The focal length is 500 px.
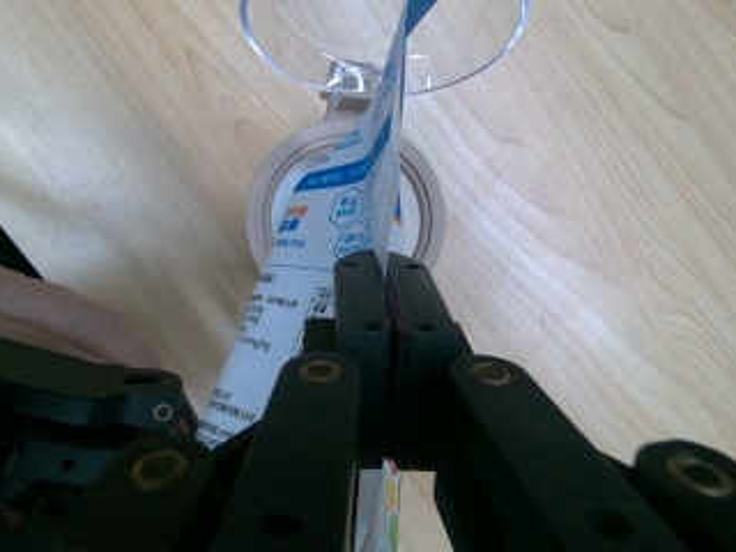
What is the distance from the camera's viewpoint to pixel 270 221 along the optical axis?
0.626ft

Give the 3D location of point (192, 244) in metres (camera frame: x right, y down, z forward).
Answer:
(-0.099, -0.017, 0.274)

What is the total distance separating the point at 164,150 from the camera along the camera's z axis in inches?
10.58

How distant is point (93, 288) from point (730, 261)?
1.270 feet

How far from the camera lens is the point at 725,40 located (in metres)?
0.323

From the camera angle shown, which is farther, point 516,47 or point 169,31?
point 516,47

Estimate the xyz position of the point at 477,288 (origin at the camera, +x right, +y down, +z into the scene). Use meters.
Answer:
(0.064, 0.008, 0.304)

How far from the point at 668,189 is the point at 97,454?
34.0cm

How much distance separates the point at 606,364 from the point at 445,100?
190 millimetres

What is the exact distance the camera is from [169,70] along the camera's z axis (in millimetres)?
267

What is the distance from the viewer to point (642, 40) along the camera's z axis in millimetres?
314

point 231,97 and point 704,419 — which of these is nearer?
point 231,97

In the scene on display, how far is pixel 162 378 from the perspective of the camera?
0.112 metres

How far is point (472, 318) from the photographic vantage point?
0.998 ft

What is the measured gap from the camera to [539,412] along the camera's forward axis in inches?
2.62

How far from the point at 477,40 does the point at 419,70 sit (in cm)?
3.9

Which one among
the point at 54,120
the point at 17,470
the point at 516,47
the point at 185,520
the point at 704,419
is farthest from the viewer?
the point at 704,419

